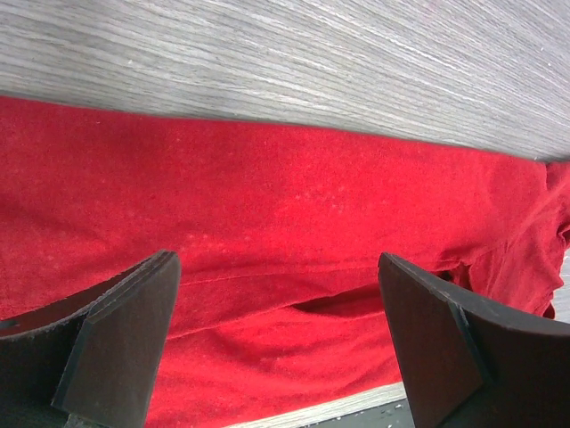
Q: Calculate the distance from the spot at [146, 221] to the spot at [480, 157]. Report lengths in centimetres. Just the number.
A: 27.3
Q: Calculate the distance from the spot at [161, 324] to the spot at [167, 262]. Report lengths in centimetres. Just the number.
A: 2.2
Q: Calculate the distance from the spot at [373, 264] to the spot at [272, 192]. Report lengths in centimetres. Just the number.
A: 11.7
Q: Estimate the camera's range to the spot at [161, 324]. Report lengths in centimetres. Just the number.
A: 12.6
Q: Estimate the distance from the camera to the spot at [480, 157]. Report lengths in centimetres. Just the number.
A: 30.0
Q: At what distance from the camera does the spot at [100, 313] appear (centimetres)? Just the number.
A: 8.4
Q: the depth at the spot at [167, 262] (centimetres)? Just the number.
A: 13.2
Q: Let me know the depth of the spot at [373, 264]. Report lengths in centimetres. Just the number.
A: 28.3
